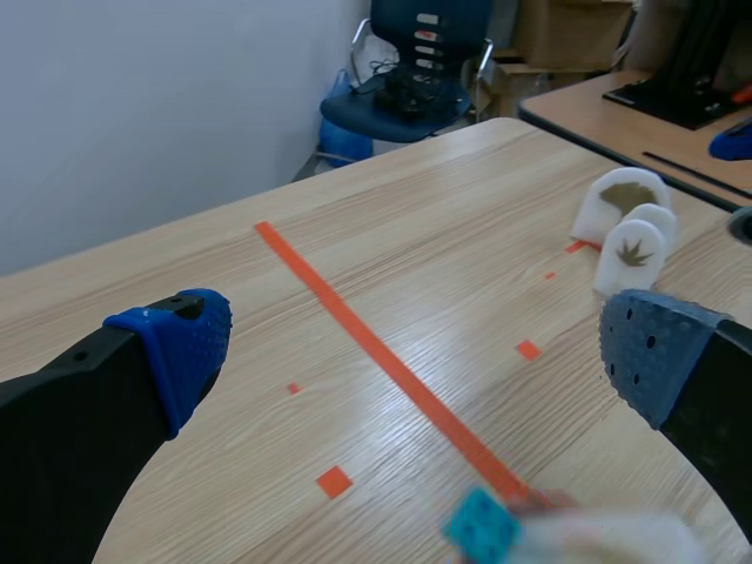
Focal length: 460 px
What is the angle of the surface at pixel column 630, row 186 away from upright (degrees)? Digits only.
2
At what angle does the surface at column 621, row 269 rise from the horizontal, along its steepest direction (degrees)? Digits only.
86
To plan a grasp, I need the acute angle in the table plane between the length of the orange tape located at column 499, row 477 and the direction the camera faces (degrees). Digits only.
38
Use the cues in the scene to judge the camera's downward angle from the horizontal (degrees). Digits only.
42
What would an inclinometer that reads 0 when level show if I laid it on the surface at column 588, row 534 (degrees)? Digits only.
1
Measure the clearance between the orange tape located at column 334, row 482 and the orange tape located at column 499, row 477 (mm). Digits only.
82
